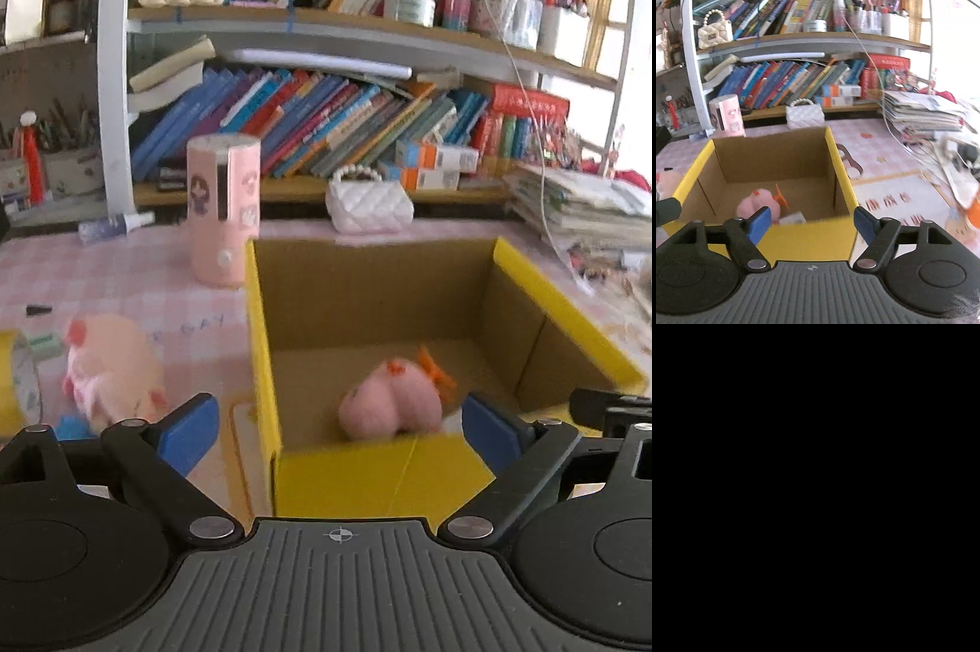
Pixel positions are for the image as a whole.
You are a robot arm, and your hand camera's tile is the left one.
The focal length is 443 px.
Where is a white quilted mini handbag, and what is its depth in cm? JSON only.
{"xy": [368, 201], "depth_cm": 65.0}
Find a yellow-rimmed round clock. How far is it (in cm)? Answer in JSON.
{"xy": [2, 381], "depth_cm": 23.7}
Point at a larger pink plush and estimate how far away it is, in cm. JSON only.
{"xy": [114, 372], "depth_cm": 27.7}
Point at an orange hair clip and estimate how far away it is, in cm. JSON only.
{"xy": [436, 372], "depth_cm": 34.1}
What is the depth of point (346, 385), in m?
0.385
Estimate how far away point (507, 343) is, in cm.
39.5
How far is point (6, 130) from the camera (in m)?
0.629
